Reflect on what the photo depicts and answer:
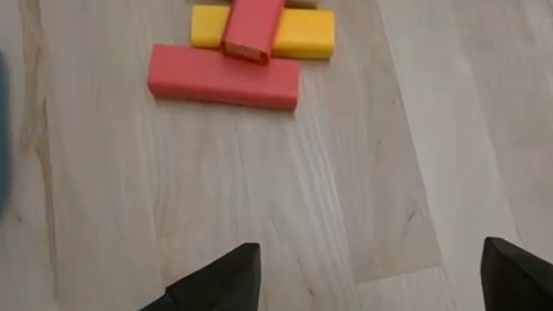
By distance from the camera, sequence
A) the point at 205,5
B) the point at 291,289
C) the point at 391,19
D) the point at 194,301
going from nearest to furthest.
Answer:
the point at 194,301
the point at 291,289
the point at 205,5
the point at 391,19

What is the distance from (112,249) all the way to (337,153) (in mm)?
121

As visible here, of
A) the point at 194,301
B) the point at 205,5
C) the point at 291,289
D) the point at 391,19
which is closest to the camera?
the point at 194,301

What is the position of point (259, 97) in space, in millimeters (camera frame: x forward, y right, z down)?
(216, -8, -29)

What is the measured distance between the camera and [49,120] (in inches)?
8.63

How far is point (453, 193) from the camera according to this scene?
21.7cm

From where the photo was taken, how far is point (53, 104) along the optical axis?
0.222 m

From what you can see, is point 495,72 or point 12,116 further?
point 495,72

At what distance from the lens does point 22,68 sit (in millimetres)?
226

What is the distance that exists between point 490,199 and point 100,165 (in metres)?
0.204

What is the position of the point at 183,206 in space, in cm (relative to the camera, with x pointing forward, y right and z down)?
(20.9, -4.6, 2.6)

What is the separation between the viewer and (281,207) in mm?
211

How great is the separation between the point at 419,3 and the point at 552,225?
149mm

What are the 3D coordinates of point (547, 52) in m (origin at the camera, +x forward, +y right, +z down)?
(0.245, 0.165, -0.063)

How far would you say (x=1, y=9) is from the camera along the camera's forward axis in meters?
0.235

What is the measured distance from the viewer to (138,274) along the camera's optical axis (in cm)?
19.9

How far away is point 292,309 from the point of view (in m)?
0.197

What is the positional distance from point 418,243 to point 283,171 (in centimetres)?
7.9

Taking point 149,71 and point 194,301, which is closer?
point 194,301

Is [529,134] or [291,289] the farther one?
[529,134]

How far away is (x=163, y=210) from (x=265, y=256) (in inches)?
2.16

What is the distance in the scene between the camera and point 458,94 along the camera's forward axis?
0.234 meters

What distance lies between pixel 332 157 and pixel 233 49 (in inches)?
2.89
